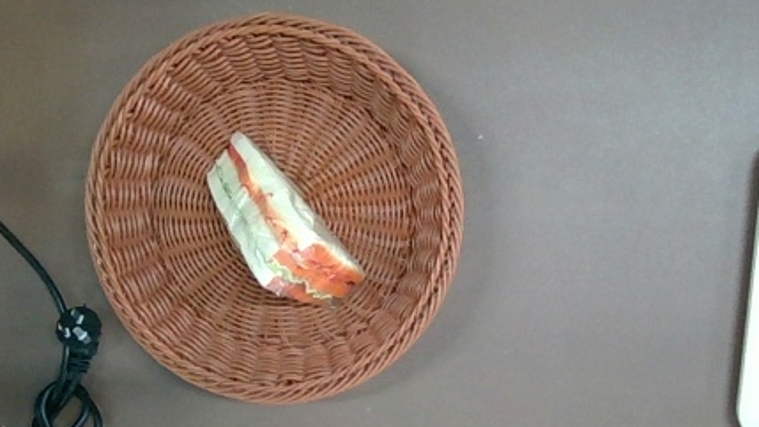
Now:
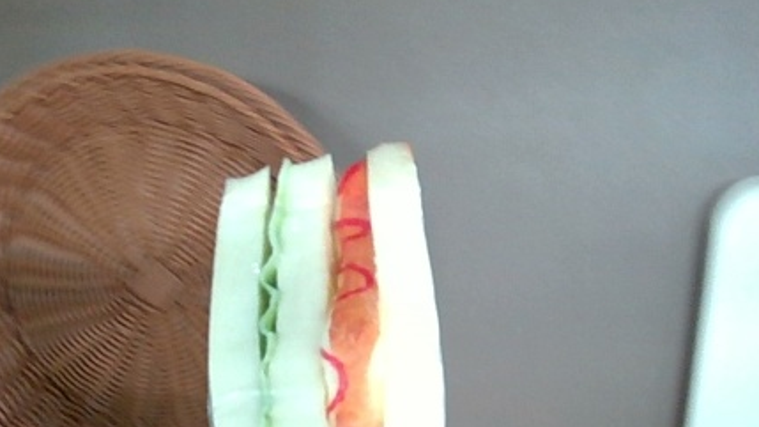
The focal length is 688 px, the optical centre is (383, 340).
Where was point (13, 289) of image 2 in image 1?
[158, 220]
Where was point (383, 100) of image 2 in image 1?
[472, 60]
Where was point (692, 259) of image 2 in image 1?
[745, 197]
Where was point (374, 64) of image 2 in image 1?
[465, 30]
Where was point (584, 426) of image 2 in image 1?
[649, 350]
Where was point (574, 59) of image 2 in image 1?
[636, 23]
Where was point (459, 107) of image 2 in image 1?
[537, 65]
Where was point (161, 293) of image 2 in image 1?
hidden
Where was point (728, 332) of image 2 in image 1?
out of view
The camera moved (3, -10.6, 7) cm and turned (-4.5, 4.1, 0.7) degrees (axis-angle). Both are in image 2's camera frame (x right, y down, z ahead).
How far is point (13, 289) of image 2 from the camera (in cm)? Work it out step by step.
In image 1: (158, 220)
Lens distortion: small
With the camera's turn undone = (158, 220) rotated by (4.5, -4.1, -0.7) degrees = (96, 163)
Disparity in y = 163 - 289 = -126 px
Pixels from centre = 163 - 340 = -177 px
Depth = (focal length · move down - pixels from centre · move ahead) / disparity = (688 · (-10.6) - (-177) · 7) / (-126) = (-7292.8 - (-1239)) / (-126) = -6053.8 / (-126) = 48.0 cm
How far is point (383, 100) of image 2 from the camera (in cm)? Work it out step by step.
In image 1: (472, 60)
Lens distortion: small
With the camera's turn undone = (472, 60) rotated by (4.5, -4.1, -0.7) degrees = (421, -4)
Disparity in y = -4 - 100 = -104 px
Pixels from centre = -4 - 340 = -344 px
Depth = (focal length · move down - pixels from centre · move ahead) / disparity = (688 · (-10.6) - (-344) · 7) / (-104) = (-7292.8 - (-2408)) / (-104) = -4884.8 / (-104) = 47.0 cm
